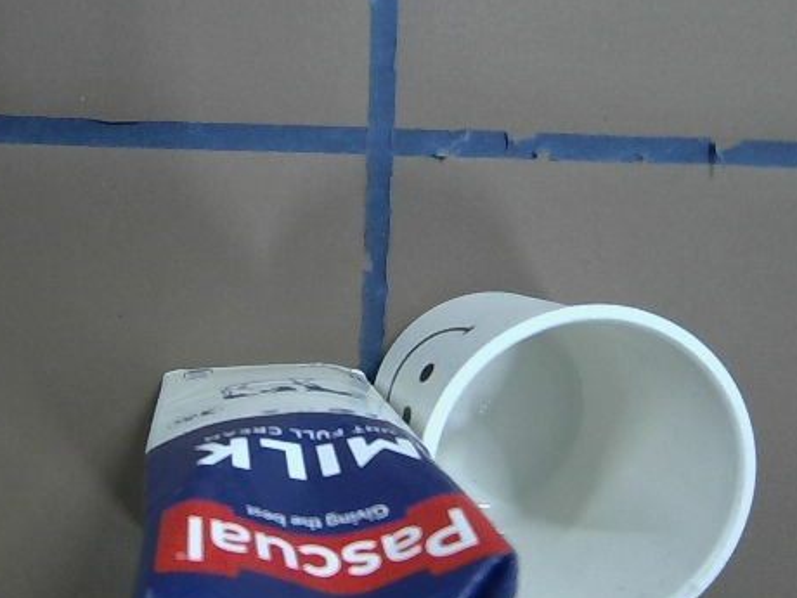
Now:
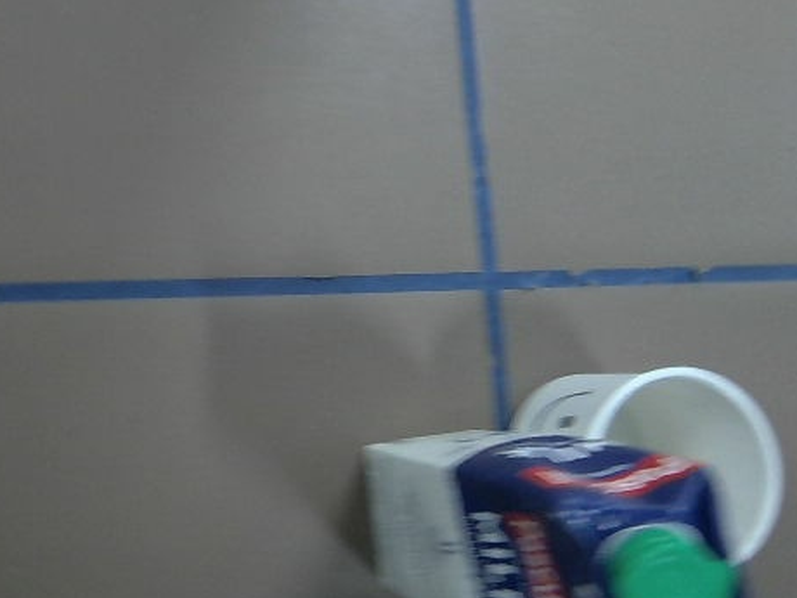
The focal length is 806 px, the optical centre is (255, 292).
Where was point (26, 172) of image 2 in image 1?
out of view
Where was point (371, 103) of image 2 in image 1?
out of view
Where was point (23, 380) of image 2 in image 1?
out of view
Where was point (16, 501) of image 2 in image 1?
out of view
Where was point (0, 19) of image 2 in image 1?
out of view
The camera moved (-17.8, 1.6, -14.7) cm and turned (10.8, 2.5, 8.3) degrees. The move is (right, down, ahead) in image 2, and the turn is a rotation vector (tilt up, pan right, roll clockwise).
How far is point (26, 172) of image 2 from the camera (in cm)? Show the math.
Same point in image 1: out of view, so can't triangulate
Estimated depth ≈ 41.6 cm
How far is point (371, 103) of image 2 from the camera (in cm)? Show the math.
Same point in image 1: out of view, so can't triangulate
Estimated depth ≈ 44.1 cm
